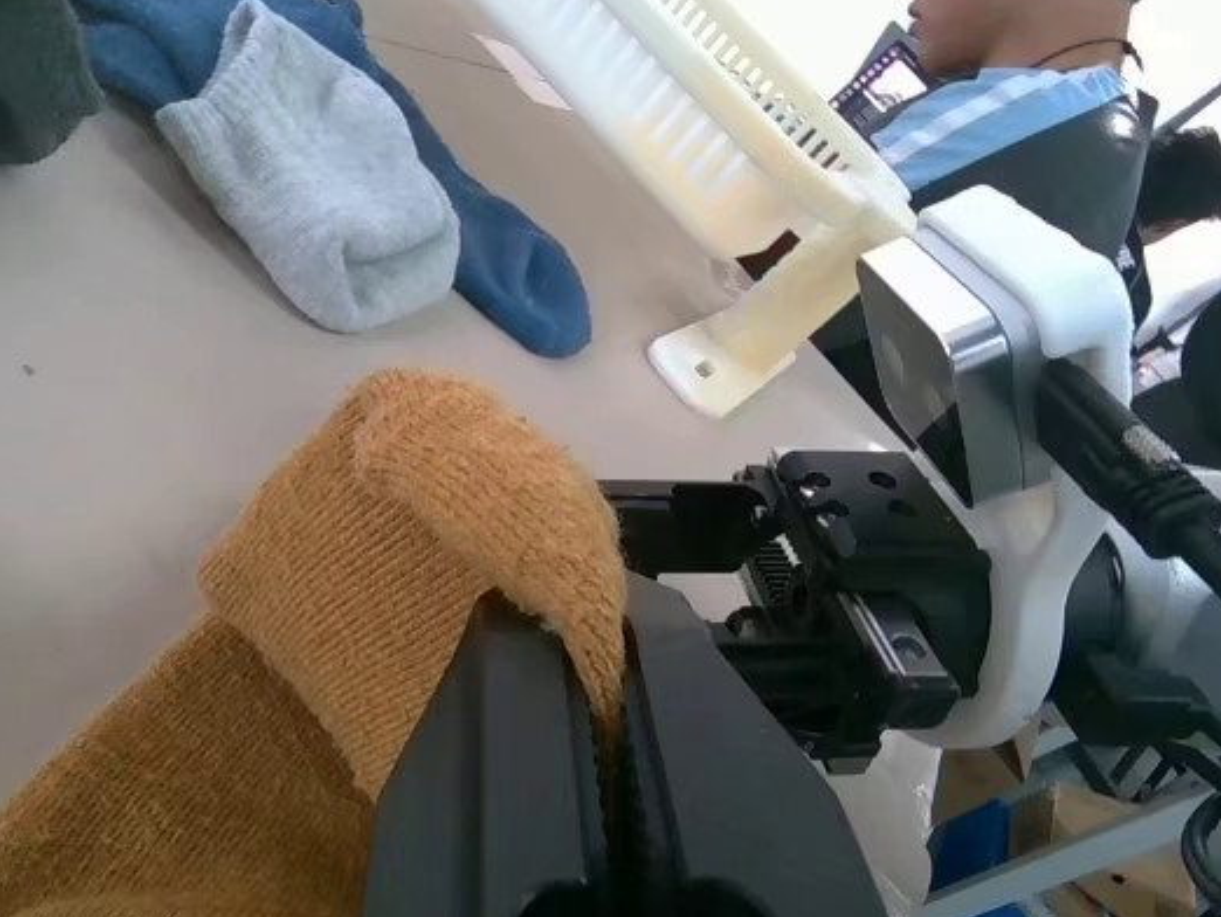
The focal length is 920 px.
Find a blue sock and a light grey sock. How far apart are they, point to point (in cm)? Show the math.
Blue sock: pixel (155, 12), depth ≈ 26.4 cm
Light grey sock: pixel (300, 153), depth ≈ 26.4 cm
Offset across the image ≈ 6.0 cm
Depth offset = 26.4 − 26.4 = 0.0 cm
Straight-line distance = √(offset across the image² + depth offset²) = √(6.0² + 0.0²) = 6.0 cm
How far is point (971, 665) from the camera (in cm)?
18.2
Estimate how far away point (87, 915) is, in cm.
11.0
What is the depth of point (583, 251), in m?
0.434
